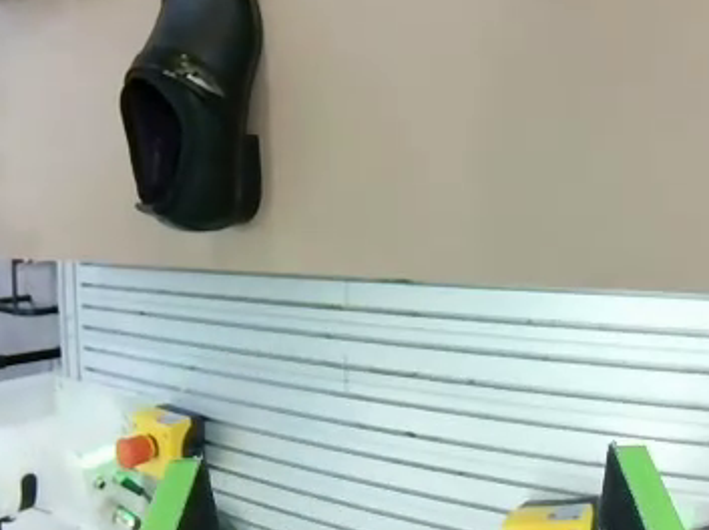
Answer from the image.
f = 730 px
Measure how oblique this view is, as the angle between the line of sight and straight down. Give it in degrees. approximately 35 degrees
